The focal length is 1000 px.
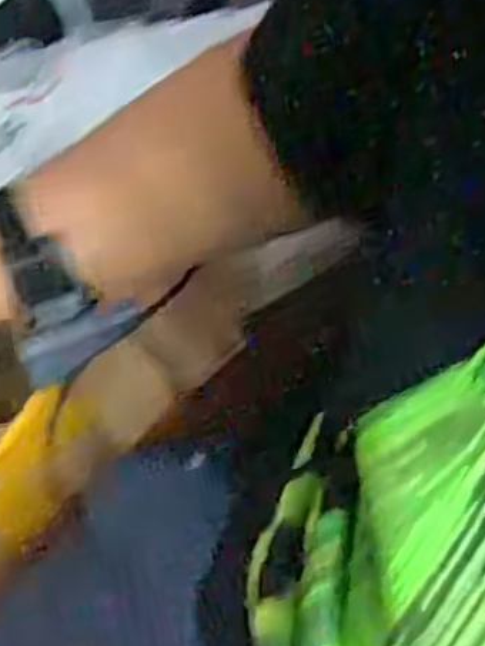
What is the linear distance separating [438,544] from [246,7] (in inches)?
30.31

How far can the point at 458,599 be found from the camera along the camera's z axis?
32.0cm

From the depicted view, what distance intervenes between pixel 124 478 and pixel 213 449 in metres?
0.068

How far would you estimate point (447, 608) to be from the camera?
0.322 m

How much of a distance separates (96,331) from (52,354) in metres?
0.027

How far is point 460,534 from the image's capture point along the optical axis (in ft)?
1.033

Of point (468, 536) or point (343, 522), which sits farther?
point (343, 522)

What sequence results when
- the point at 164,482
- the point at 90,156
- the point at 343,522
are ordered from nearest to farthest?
the point at 343,522
the point at 90,156
the point at 164,482

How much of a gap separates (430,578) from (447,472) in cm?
3.7

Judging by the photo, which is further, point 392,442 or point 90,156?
point 90,156

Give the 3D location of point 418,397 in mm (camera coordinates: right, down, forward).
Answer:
(53, 22, 309)

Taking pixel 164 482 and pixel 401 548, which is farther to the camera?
pixel 164 482

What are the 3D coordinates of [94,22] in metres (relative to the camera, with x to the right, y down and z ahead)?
(-0.214, -0.436, 1.440)

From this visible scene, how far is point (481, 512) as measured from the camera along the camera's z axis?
0.311 meters

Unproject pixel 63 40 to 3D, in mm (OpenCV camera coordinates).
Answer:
(-257, -405, 1422)

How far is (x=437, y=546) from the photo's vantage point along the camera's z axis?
1.048 feet

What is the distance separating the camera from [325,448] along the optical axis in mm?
456

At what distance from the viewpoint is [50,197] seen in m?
0.525

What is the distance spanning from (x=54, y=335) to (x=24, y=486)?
192mm

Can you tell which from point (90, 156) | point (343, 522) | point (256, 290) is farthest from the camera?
point (256, 290)

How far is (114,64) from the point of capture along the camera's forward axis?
0.946 meters

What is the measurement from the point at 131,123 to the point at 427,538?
0.290 metres

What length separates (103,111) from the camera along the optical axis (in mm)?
952
